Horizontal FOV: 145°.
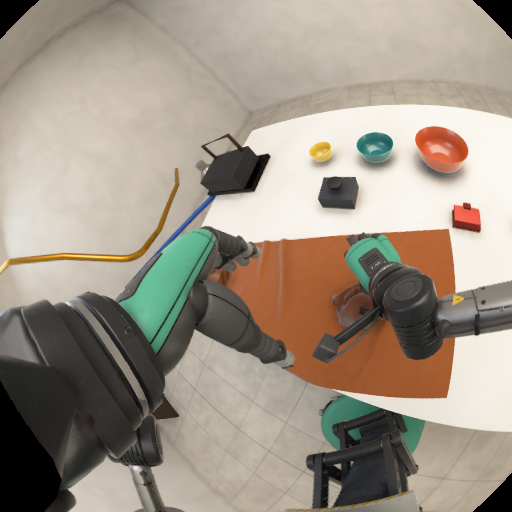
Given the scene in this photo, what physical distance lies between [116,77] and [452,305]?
321.2 cm

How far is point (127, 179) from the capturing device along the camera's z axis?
1.937 meters

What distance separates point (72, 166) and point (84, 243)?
2.901ft

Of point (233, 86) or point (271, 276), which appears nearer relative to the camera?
point (271, 276)

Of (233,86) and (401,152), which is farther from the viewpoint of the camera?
(233,86)

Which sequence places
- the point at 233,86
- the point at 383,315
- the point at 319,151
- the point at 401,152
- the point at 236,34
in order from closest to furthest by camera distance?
the point at 383,315, the point at 401,152, the point at 319,151, the point at 236,34, the point at 233,86

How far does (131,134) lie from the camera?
181.2 centimetres

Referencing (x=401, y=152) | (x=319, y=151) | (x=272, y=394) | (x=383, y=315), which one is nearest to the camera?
(x=383, y=315)

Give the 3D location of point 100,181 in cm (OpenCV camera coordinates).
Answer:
(-175.0, -83.8, 169.3)

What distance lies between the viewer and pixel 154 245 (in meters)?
2.369

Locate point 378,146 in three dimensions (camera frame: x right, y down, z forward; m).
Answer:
(0.431, -0.385, 0.547)

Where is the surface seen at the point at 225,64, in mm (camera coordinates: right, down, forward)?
(-473, -2970, 2107)

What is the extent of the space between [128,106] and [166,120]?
0.579 metres

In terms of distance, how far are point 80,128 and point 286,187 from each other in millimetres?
2445

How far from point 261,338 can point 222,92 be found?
3.762 metres

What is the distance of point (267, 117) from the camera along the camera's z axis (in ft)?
8.739

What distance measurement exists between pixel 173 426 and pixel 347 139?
8.988 ft

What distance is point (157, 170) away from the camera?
2.198 m

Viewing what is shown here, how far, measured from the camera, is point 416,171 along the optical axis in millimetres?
450

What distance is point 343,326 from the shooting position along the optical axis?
0.450 meters

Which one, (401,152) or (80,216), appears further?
(80,216)

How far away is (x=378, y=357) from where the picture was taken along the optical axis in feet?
1.201

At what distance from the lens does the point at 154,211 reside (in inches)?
90.14
